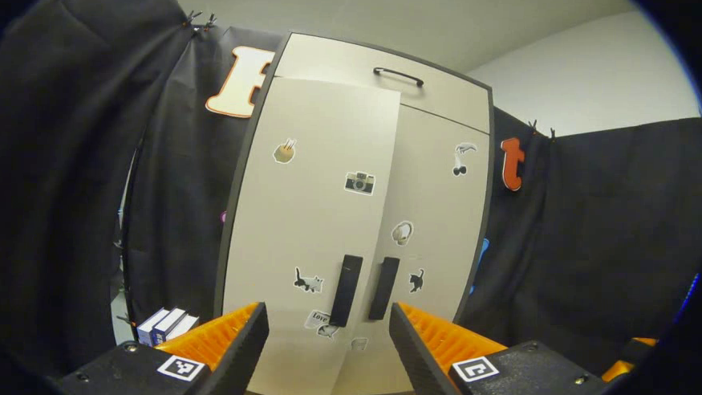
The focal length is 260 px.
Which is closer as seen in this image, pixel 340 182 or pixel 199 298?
pixel 340 182

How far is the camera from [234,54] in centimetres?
69.1

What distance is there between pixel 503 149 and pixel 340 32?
72.89 inches

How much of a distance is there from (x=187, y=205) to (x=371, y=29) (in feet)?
6.788

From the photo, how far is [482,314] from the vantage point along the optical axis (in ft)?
2.739

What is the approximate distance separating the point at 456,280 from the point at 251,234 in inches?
15.84

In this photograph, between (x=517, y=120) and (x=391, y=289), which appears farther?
(x=517, y=120)

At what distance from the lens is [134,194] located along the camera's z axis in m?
0.595

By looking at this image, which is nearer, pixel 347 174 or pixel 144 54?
pixel 347 174

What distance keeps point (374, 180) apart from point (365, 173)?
1.7 cm

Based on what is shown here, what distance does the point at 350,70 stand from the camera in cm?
46.7

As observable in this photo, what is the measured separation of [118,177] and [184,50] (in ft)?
1.835

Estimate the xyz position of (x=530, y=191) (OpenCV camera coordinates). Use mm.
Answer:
(744, -23, 871)

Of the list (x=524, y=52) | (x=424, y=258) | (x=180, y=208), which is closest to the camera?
(x=424, y=258)

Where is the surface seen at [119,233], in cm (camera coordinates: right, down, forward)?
(-73.7, 13.8, 56.8)

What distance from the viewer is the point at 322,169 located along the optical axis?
377 millimetres

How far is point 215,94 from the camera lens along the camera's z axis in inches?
26.96

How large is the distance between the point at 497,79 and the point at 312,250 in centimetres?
223.1

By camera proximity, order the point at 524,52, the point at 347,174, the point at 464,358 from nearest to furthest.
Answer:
1. the point at 464,358
2. the point at 347,174
3. the point at 524,52

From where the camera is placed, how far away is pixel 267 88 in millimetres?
427

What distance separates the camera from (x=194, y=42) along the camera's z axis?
658 mm

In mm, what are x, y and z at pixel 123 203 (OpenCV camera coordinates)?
(-712, 27, 574)

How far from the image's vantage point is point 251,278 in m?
0.385
